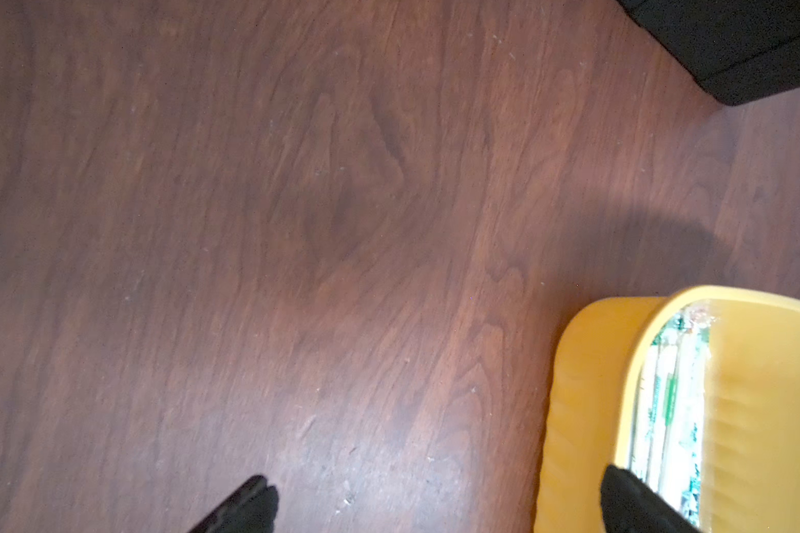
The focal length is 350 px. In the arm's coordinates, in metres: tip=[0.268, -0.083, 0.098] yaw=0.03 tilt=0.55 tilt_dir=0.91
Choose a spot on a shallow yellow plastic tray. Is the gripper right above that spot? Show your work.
Shallow yellow plastic tray: pixel (770, 379)
Where the gripper would land: (382, 379)
Offset right in the picture: about 0.244 m
Offset up in the picture: about -0.016 m
Picture right, in the arm's axes = (cos(yaw), sin(yaw)) = (cos(0.03), sin(0.03)) = (1.000, 0.030)
Picture up, in the arm's axes = (-sin(yaw), cos(yaw)) = (-0.030, 1.000)
Move = offset right * picture right + offset up * picture up = 0.244 * (1.000, 0.030) + (-0.016) * (-0.030, 1.000) = (0.244, -0.009) m
Target = tip + move = (0.268, -0.083) + (0.244, -0.009) = (0.512, -0.092) m
Length of the move = sqrt(0.244^2 + (-0.009)^2) = 0.244 m
Lined up (within 0.02 m)? 0.244 >= 0.02, so no
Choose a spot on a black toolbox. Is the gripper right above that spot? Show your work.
Black toolbox: pixel (763, 32)
Where the gripper would land: (382, 379)
Offset right in the picture: about 0.200 m
Offset up in the picture: about 0.172 m
Picture right, in the arm's axes = (cos(yaw), sin(yaw)) = (cos(0.03), sin(0.03)) = (1.000, 0.030)
Picture up, in the arm's axes = (-sin(yaw), cos(yaw)) = (-0.030, 1.000)
Move = offset right * picture right + offset up * picture up = 0.200 * (1.000, 0.030) + 0.172 * (-0.030, 1.000) = (0.195, 0.178) m
Target = tip + move = (0.268, -0.083) + (0.195, 0.178) = (0.463, 0.095) m
Length of the move = sqrt(0.195^2 + 0.178^2) = 0.264 m
Lined up (within 0.02 m)? 0.264 >= 0.02, so no
